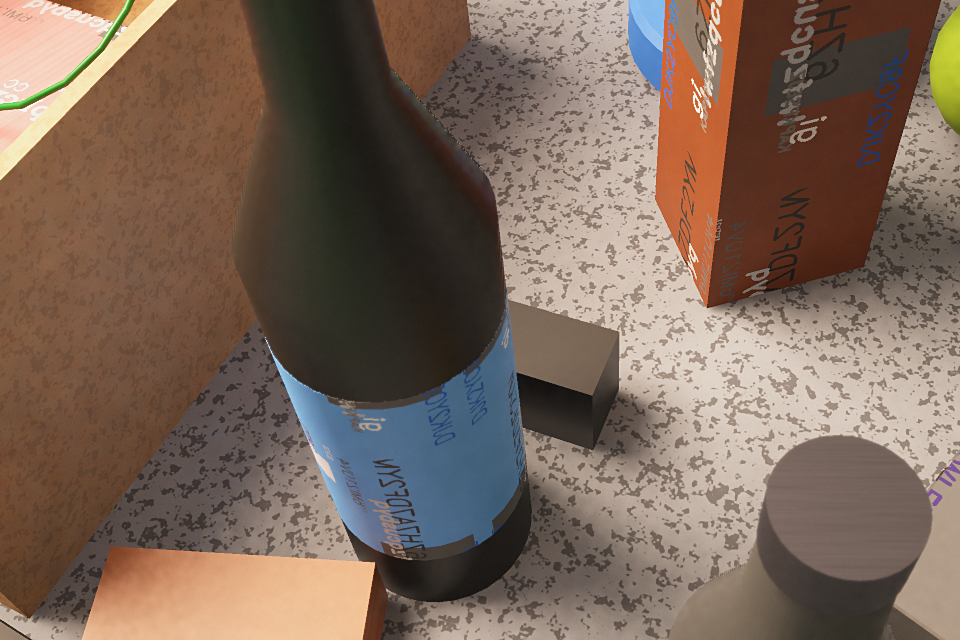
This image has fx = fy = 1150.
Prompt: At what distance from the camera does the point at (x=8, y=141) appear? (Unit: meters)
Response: 0.516 meters

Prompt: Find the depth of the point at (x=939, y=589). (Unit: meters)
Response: 0.365 meters

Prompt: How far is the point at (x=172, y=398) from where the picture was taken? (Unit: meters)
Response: 0.504 meters

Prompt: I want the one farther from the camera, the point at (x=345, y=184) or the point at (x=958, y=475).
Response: The point at (x=958, y=475)

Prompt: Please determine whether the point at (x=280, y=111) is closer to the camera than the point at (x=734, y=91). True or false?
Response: True

